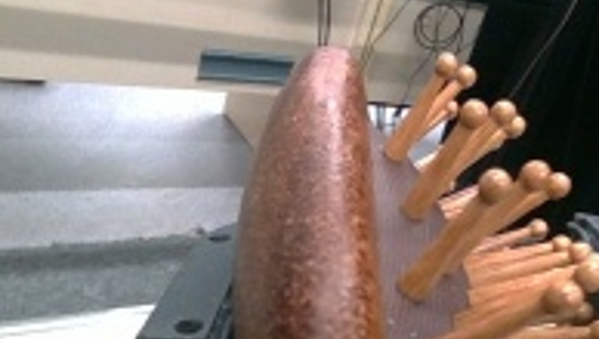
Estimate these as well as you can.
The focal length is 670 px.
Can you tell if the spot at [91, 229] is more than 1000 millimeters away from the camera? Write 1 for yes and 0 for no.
1
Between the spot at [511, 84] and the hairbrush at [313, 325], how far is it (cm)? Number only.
135.2
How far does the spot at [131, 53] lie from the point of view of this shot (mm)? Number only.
1336
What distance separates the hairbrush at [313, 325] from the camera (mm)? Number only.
68
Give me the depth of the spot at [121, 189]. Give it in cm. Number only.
158.9
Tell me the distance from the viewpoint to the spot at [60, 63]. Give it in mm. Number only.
1287
